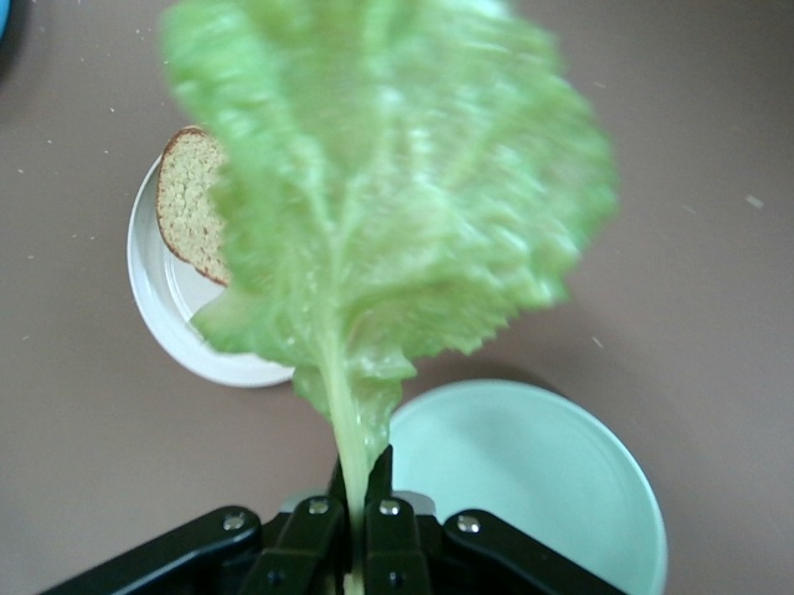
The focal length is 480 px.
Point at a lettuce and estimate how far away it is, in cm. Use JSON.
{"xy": [414, 189], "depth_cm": 11.0}
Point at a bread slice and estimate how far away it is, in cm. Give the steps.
Position in the image: (189, 222)
Edges: (189, 127), (193, 267)
Span in the image = √((193 − 189)² + (267 − 127)²) = 140 px
Actual span ≈ 10.2 cm
Depth = focal length × actual span ÷ span in the image = 480 × 10.2 ÷ 140 = 35.0 cm
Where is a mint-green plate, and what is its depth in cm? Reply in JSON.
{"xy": [500, 446], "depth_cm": 32.3}
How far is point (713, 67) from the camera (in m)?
0.29
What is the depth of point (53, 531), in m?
0.43
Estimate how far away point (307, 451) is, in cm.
36.5
